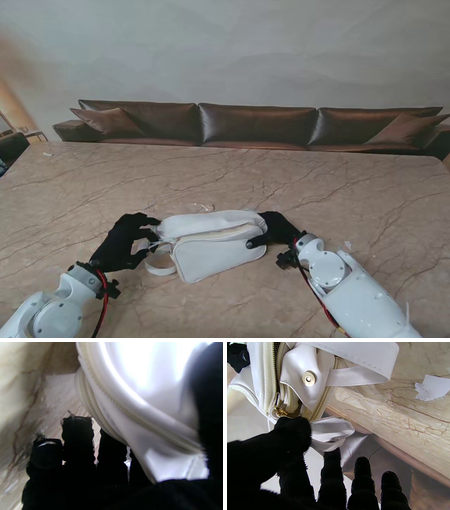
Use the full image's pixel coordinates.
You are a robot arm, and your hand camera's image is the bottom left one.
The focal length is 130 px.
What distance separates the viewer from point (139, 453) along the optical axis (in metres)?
0.080

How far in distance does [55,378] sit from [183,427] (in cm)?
7.9

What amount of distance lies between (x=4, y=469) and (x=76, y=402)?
0.229 feet

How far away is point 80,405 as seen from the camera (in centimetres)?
11.8

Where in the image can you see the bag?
(139, 424)

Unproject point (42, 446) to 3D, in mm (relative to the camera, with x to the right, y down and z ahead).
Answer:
(-47, 14, 83)

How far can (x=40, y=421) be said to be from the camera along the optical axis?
78 millimetres

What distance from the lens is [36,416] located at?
0.237 feet

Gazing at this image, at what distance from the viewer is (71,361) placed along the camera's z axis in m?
0.075

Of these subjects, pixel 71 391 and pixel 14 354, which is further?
pixel 71 391

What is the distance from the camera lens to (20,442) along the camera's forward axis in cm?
7.2

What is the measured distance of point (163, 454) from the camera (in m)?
0.082

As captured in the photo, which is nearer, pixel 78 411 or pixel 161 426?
pixel 161 426

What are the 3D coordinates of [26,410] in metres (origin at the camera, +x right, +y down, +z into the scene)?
(-0.045, -0.008, 0.063)

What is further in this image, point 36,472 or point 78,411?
point 78,411

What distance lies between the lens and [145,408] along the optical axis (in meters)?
0.075

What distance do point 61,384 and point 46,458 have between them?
0.050 meters
